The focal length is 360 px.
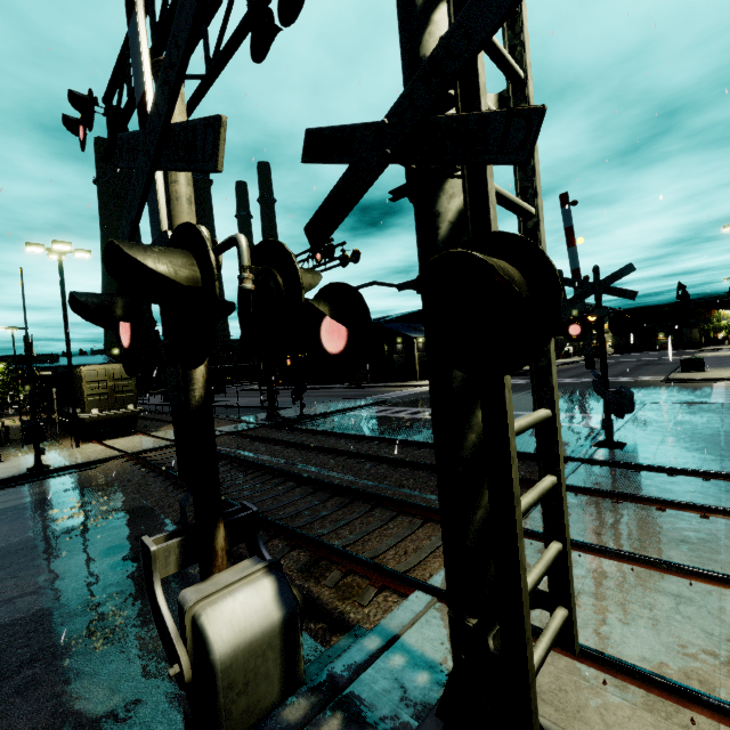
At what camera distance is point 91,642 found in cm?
470

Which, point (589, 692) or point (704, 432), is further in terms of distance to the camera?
point (704, 432)

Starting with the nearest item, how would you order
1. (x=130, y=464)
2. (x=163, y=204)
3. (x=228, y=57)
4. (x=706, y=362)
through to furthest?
(x=163, y=204) → (x=228, y=57) → (x=130, y=464) → (x=706, y=362)

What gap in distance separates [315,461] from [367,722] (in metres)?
9.55

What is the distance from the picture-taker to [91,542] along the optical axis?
7695 mm

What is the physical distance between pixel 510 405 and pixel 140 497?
1152 cm

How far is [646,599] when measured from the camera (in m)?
4.23

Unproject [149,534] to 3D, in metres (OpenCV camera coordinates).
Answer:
(-4.62, 3.64, 7.84)

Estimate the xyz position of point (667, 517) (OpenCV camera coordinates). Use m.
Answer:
(5.06, 2.55, 6.10)

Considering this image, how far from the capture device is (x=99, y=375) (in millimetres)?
20422

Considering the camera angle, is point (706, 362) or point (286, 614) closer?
point (286, 614)

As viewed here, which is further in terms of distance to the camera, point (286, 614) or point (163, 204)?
point (163, 204)

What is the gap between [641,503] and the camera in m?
6.66

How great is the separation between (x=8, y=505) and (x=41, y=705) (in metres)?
9.83

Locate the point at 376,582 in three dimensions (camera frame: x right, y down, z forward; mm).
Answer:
(165, 3000, 5039)

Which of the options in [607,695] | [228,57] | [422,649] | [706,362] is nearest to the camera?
[607,695]

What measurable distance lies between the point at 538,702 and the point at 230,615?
2871mm

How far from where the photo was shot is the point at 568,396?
23.0 meters

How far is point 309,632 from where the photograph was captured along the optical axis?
178 inches

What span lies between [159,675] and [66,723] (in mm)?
802

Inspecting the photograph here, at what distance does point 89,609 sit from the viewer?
5391 mm

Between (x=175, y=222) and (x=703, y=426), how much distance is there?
15703 millimetres

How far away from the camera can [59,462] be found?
14.9m
